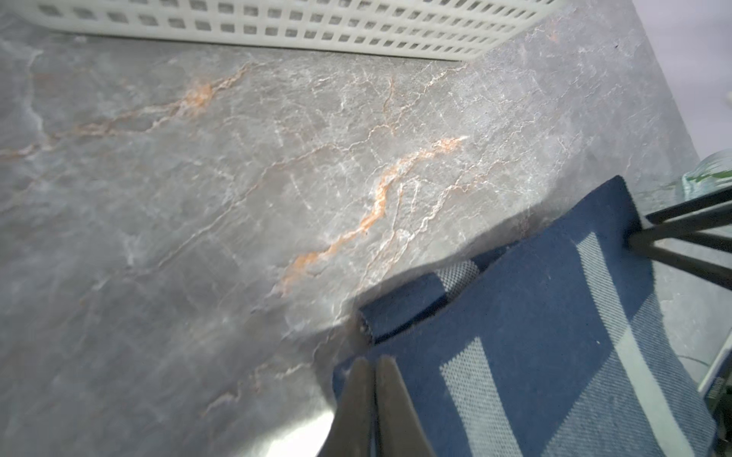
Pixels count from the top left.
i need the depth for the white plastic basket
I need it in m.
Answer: About 0.17 m
